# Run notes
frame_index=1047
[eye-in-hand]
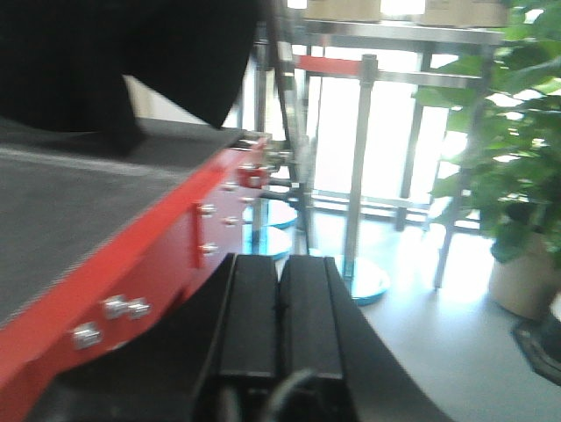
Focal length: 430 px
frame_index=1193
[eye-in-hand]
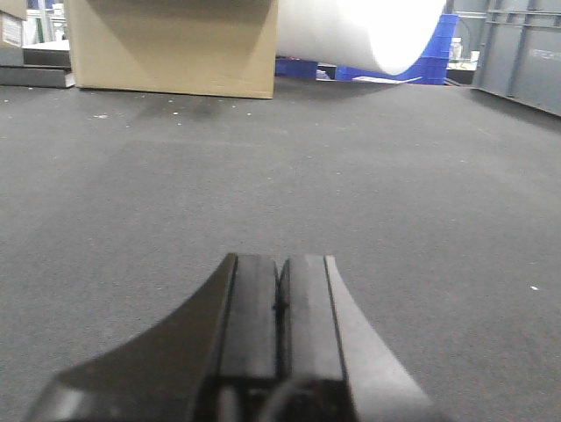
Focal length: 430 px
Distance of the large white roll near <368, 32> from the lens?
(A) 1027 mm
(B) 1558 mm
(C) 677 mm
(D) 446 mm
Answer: A
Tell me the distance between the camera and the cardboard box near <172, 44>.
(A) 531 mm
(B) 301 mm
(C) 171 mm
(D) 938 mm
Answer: D
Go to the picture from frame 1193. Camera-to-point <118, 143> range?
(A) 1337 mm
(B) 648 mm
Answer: B
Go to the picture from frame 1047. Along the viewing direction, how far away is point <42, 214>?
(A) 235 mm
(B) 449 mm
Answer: B
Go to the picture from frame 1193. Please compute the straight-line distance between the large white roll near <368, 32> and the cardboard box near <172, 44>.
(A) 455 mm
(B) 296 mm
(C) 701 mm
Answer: A
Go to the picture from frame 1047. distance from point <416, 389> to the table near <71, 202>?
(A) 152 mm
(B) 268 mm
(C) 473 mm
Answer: C
